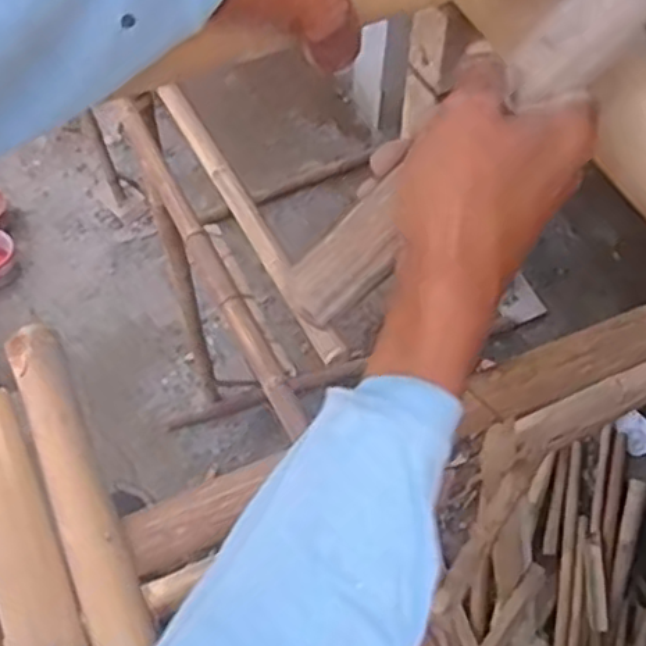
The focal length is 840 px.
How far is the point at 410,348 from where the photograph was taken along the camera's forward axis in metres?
0.333

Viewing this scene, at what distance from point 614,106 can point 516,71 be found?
2.30 inches

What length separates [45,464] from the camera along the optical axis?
2.654 feet

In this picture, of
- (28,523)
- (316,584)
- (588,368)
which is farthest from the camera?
(588,368)

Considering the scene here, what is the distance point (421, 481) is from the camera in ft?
1.038

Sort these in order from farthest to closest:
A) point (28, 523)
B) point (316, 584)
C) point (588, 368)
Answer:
point (588, 368)
point (28, 523)
point (316, 584)

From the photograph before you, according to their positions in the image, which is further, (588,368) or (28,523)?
(588,368)

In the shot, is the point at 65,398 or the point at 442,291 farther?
the point at 65,398

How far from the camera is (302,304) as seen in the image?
379mm

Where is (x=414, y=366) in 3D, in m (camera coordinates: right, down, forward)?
(0.036, 0.017, 0.331)

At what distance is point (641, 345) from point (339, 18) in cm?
68.7

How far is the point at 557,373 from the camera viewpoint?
35.83 inches

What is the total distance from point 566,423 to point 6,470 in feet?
3.593

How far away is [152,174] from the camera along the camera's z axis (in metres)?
2.055

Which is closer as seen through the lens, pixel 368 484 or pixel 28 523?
pixel 368 484

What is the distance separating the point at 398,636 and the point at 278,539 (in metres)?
0.058

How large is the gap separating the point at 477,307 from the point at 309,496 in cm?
9.9

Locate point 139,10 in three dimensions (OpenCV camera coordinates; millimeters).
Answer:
(-67, -113, 306)

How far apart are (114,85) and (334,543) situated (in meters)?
0.197

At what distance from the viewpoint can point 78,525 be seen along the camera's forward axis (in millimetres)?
781

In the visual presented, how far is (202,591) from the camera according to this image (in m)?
0.349

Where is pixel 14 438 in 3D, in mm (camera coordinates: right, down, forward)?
(-301, 113, 825)

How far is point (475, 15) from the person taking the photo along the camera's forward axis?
0.426 meters
